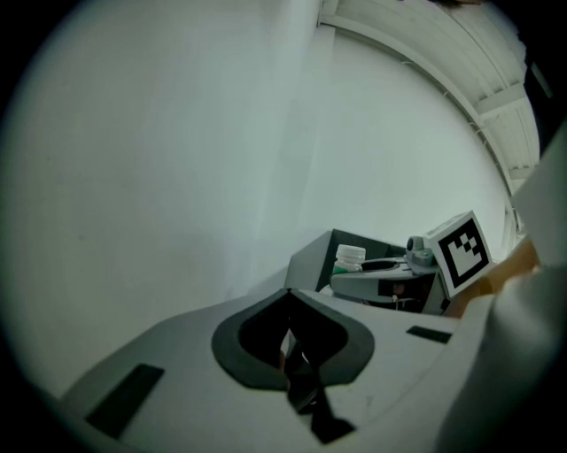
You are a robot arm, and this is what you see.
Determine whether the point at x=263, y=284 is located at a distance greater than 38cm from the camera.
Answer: yes
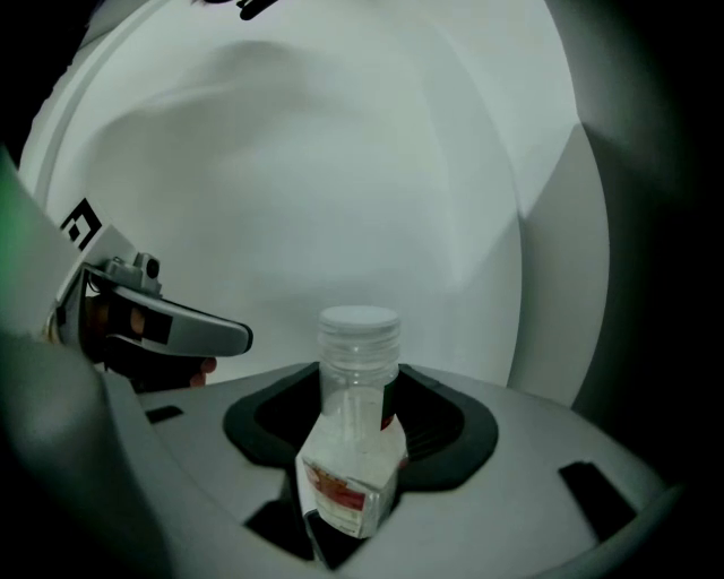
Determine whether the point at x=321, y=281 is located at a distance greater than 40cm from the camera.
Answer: no
